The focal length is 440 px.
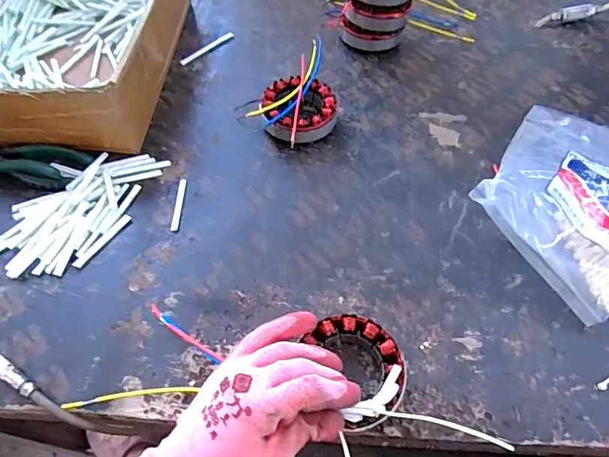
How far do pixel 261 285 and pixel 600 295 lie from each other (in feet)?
1.01

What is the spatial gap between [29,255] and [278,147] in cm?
26.4

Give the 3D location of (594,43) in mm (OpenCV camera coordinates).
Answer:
(407, -260, 606)

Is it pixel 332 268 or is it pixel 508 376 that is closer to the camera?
pixel 508 376

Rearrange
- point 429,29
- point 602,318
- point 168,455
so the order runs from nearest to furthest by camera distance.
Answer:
point 168,455
point 602,318
point 429,29

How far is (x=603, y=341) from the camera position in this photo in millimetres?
371

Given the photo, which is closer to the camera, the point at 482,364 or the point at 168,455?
the point at 168,455

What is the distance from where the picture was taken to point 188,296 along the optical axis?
1.290ft

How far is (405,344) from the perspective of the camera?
37.1 cm

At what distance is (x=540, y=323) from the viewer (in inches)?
15.04

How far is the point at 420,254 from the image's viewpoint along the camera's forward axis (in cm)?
42.2

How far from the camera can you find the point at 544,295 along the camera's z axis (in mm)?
395

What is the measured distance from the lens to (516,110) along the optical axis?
536 mm

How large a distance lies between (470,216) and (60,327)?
396mm

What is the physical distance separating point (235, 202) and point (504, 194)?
256 mm

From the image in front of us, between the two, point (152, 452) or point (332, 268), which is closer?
point (152, 452)

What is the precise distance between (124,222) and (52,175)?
0.08 m

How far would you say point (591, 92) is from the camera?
0.55 m

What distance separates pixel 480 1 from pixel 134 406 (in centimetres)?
70.5

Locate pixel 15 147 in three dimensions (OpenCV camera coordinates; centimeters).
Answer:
(-29.8, -8.3, 46.0)

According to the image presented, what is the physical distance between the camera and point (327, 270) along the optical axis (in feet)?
1.35

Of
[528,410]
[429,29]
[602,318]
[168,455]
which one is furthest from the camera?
[429,29]

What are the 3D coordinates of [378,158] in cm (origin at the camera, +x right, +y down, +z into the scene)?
(8.3, -7.7, 48.7)
